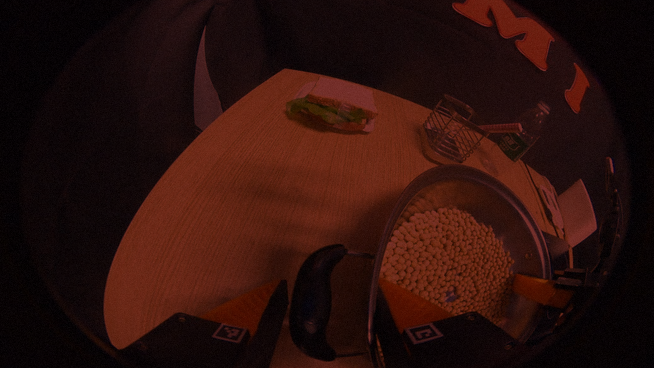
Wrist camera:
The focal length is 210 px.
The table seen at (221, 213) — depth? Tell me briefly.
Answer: 0.179 metres, roughly.
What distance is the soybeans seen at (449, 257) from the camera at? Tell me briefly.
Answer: The camera is 0.181 metres from the soybeans seen at (449, 257).
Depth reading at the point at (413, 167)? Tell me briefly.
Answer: I'd estimate 0.282 metres.
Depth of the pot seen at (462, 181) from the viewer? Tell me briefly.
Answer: Its depth is about 0.178 metres.
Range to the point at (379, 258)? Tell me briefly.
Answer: The point at (379, 258) sits about 0.110 metres away.
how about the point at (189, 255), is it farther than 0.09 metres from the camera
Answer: Yep
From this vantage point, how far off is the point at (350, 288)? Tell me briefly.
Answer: Around 0.158 metres.
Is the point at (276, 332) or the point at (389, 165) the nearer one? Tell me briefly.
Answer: The closer one is the point at (276, 332).
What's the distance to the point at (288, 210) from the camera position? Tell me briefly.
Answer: I'd estimate 0.198 metres.
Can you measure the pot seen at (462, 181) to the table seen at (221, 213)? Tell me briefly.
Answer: 0.248 metres
